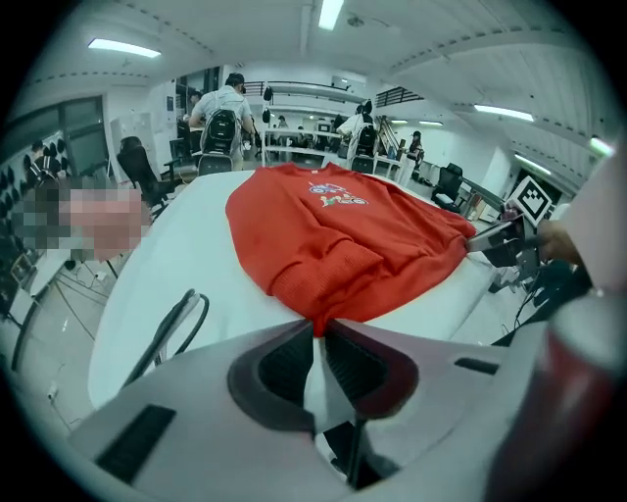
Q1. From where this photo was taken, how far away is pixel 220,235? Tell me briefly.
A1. Measured from the camera, pixel 220,235 is 19.0 centimetres away.

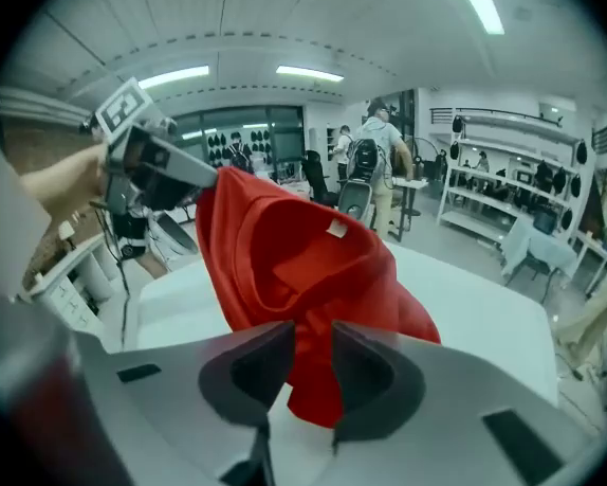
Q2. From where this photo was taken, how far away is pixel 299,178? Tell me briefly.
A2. Measured from the camera, pixel 299,178 is 459.4 centimetres away.

